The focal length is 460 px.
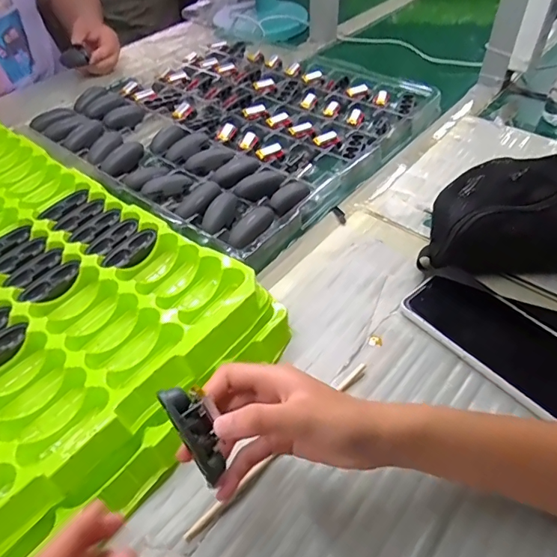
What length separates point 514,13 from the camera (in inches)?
25.44

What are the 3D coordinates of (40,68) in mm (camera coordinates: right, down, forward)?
(-434, -382, 843)

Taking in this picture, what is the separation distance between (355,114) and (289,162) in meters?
0.14

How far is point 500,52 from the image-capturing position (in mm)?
694

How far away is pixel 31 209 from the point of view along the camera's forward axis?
52.2cm

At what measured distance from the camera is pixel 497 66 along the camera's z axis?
71.2cm

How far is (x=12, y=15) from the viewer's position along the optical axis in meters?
0.77

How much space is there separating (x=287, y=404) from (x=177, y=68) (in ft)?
2.29

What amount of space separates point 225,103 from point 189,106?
0.06 meters

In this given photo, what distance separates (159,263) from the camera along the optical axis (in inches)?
18.32

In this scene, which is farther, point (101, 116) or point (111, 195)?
point (101, 116)

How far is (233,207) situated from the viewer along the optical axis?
0.54 m

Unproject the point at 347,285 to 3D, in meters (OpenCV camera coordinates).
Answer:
(0.071, 0.007, 0.472)

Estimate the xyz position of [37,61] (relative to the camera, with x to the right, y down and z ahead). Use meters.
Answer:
(-0.435, -0.391, 0.837)

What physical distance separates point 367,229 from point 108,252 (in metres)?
0.28

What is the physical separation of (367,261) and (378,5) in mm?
995

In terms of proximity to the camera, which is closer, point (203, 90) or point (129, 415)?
point (129, 415)

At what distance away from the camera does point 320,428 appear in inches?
10.79

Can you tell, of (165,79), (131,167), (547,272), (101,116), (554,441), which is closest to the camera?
(554,441)

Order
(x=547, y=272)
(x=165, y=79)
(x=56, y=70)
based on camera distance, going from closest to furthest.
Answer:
1. (x=547, y=272)
2. (x=165, y=79)
3. (x=56, y=70)

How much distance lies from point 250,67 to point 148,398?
0.62 metres

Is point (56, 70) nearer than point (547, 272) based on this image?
No

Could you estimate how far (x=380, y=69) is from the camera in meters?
0.93
